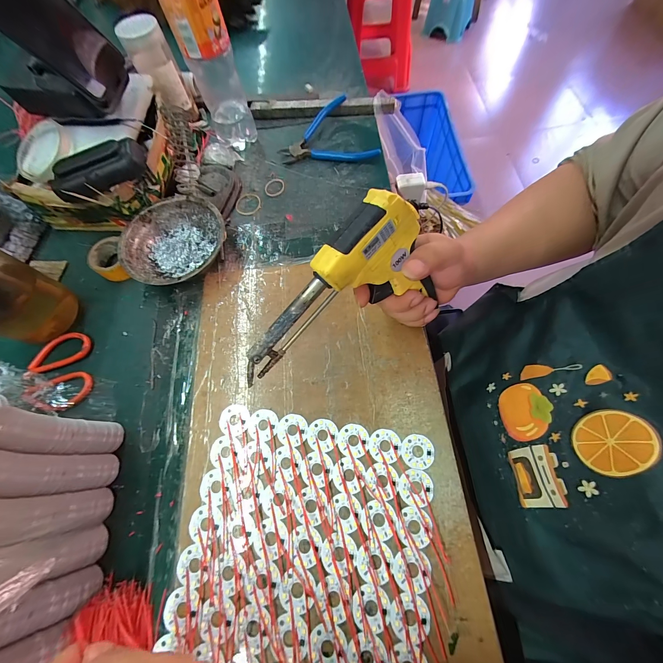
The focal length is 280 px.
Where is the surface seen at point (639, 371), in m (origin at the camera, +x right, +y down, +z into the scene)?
(0.217, 0.028, 0.198)

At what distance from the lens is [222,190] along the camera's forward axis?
406mm

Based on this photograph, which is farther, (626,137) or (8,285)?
(8,285)

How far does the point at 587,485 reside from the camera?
0.626 feet

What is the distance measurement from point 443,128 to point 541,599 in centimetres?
168.0

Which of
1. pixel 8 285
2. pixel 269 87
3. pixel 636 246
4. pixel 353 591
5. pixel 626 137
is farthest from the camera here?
pixel 269 87

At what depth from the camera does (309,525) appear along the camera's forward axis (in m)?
0.253

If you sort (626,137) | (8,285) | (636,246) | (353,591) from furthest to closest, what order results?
(8,285) → (626,137) → (353,591) → (636,246)

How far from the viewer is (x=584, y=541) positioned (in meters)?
0.196

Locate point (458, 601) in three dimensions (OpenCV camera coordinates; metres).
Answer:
(0.102, 0.218, 0.228)

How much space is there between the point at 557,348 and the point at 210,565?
14.13 inches

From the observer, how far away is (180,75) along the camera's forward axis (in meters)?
0.439

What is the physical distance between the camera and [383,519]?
25.1 centimetres

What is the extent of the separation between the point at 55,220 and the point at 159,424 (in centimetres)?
34.0

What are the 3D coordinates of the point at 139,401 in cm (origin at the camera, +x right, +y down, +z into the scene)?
(-21.0, 7.7, 30.9)

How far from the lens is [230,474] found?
0.272m

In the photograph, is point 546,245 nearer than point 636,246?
No

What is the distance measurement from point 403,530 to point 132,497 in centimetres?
25.9

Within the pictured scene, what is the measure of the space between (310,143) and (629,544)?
54.2 cm

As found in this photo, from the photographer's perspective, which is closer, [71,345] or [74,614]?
[74,614]

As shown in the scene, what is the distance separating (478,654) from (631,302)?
0.287m

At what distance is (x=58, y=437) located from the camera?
0.241 meters

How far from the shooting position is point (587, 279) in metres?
0.240
